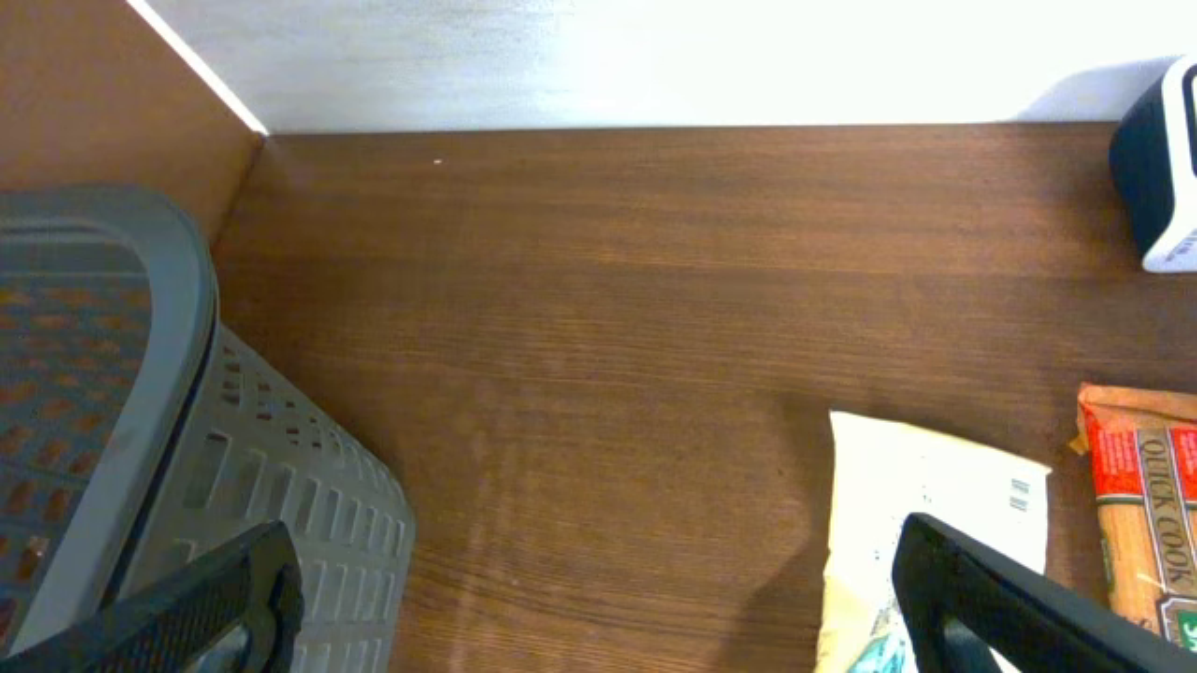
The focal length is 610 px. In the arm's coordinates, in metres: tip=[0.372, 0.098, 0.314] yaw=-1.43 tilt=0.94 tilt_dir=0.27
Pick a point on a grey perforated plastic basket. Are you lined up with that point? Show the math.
Grey perforated plastic basket: at (184, 460)
Going straight down, the gripper lands at: (685, 625)
Gap right in the image ~ -0.148 m
Gap up in the image ~ 0.038 m
Image right, in the arm's axes = (cos(yaw), sin(yaw)) = (cos(-1.43), sin(-1.43)) = (0.140, -0.990)
Image up, in the arm's axes = (-sin(yaw), cos(yaw)) = (0.990, 0.140)
Move = gap right * image right + gap up * image up = -0.148 * (0.140, -0.990) + 0.038 * (0.990, 0.140) = (0.017, 0.152) m
Target = tip + move = (0.372, 0.098) + (0.017, 0.152) = (0.389, 0.250) m
Length of the move = sqrt(0.017**2 + 0.152**2) = 0.153 m
Lined up (within 0.02 m)? 0.153 >= 0.02, so no
